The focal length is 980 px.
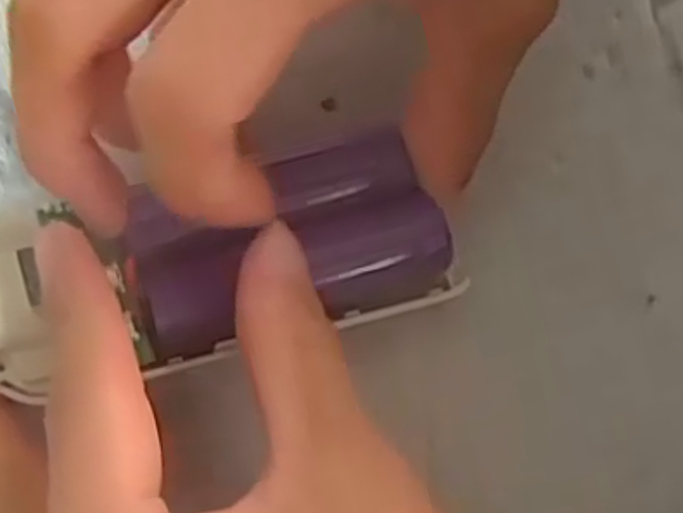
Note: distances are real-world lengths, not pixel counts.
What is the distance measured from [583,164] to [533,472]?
0.245ft

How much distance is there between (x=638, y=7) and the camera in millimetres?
259

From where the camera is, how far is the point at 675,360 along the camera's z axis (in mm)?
235

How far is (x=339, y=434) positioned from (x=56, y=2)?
0.088 meters

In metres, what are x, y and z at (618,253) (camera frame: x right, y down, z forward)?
(0.064, 0.000, 0.239)

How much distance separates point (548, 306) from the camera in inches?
9.22

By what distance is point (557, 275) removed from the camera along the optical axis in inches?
9.28

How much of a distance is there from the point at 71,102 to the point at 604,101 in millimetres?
136

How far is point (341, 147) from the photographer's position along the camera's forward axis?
21.9 centimetres

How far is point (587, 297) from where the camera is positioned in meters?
0.236

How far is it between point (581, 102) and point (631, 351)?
0.062 metres

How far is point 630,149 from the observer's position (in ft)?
0.813

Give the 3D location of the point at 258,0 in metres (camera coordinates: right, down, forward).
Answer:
(-0.014, -0.040, 0.160)

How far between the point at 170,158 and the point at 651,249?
12.6 cm

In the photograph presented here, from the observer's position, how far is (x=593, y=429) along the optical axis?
0.750 ft

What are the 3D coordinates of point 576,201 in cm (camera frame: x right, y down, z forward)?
(5.5, -1.2, 24.1)

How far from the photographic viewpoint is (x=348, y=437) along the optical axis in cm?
16.6
